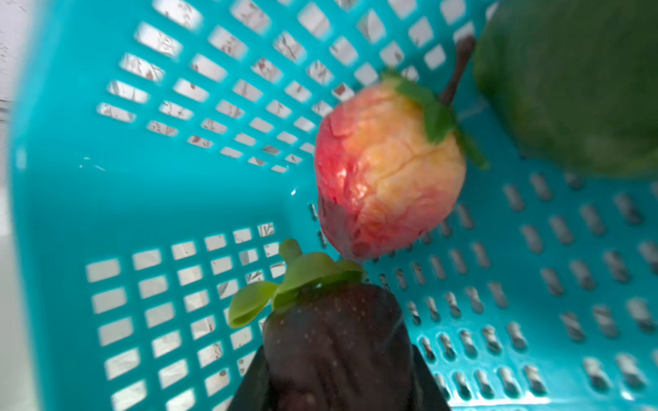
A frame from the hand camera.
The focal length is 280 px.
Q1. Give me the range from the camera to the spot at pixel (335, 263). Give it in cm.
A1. 10 centimeters

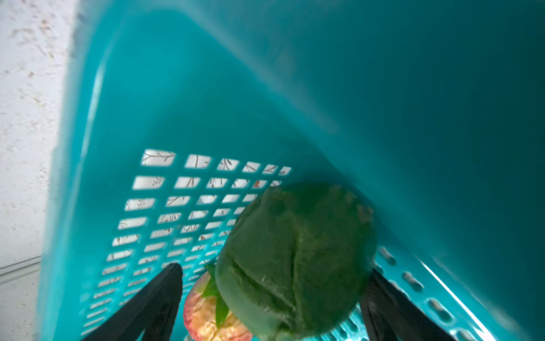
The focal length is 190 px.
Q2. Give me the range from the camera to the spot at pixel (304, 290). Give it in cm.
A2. 7 centimeters

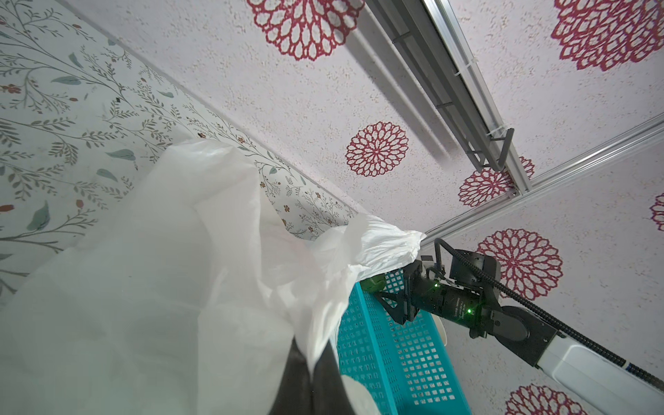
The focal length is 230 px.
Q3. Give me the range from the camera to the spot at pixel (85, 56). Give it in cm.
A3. 35 centimeters

